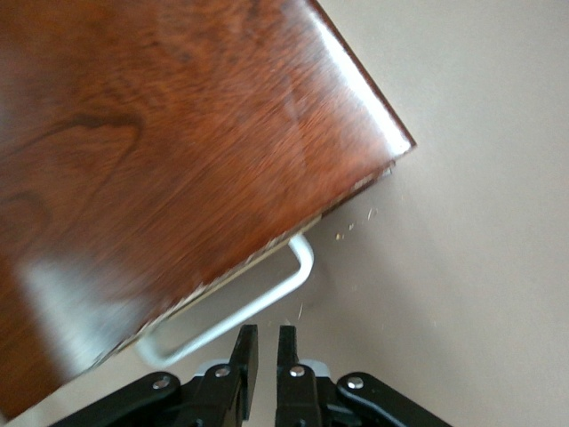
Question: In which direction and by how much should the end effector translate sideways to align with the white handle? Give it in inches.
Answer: right 0.8

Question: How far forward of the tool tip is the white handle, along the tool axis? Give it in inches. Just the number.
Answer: 3.2

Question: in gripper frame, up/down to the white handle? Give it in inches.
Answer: up 1.3

